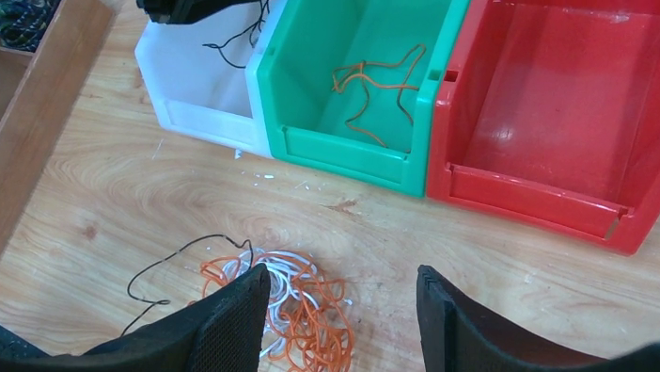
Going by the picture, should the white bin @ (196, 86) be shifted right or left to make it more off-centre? left
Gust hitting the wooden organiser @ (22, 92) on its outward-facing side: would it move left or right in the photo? right
